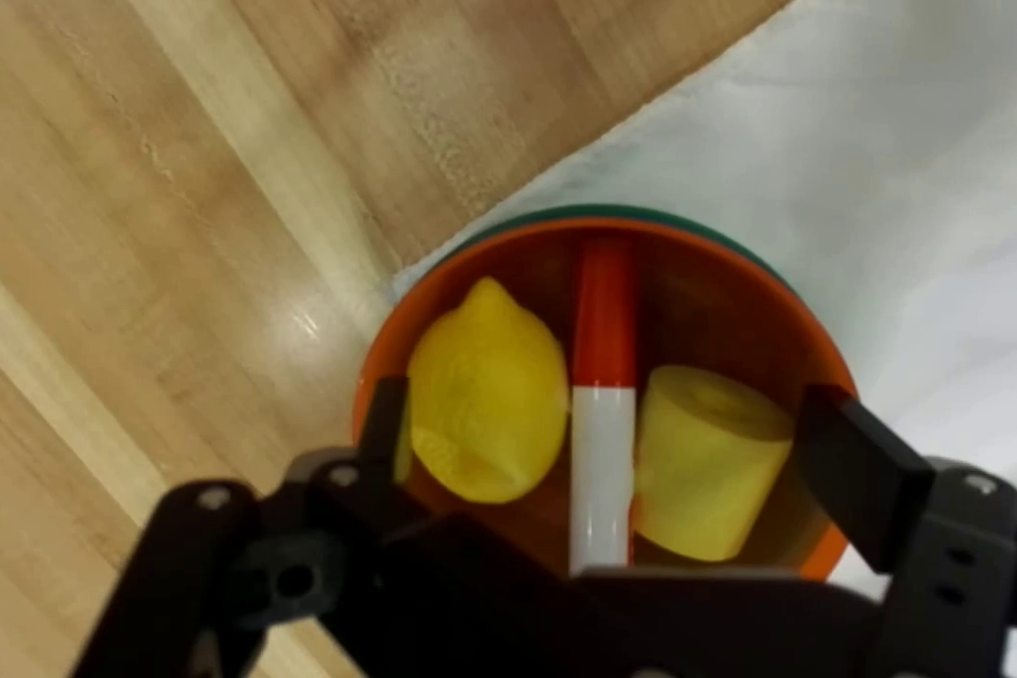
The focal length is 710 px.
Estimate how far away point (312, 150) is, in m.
0.21
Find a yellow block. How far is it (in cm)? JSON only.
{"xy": [718, 476], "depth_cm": 16.9}
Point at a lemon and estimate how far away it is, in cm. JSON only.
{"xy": [488, 394], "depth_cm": 16.9}
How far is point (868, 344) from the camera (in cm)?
20.7
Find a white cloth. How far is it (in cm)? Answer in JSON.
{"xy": [949, 225], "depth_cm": 19.2}
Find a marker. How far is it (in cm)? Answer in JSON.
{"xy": [602, 466], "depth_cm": 17.2}
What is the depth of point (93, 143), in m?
0.22
